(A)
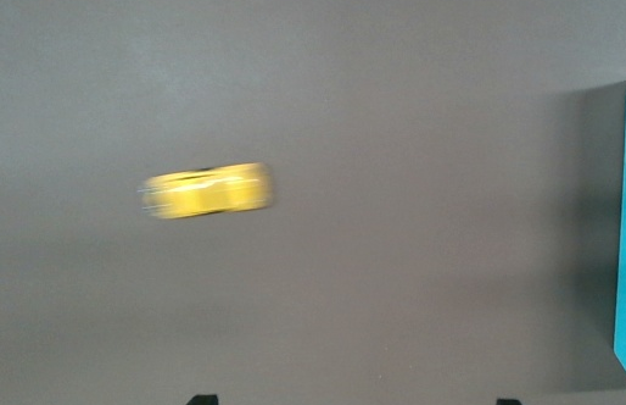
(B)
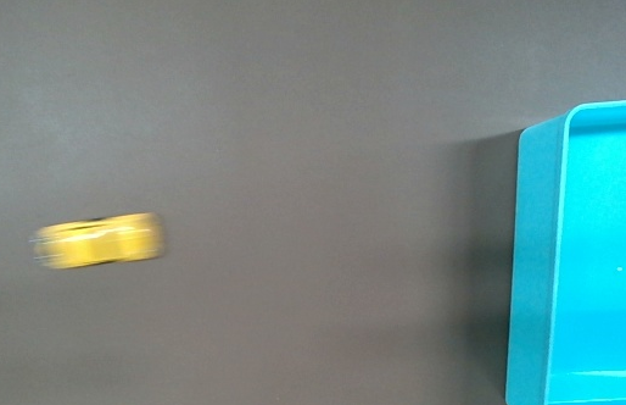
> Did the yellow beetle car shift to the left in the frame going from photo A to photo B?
Yes.
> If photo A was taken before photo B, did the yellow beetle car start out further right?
Yes.
